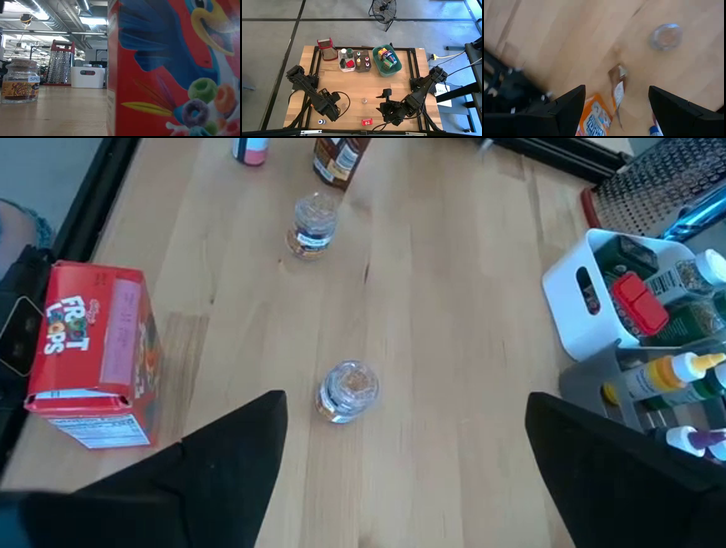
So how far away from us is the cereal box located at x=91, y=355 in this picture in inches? 7.3 inches
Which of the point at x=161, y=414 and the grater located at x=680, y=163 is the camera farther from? The grater located at x=680, y=163
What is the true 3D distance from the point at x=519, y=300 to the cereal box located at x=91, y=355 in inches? 17.0 inches
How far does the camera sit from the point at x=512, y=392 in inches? 16.6 inches
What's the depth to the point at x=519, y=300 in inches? 18.9 inches
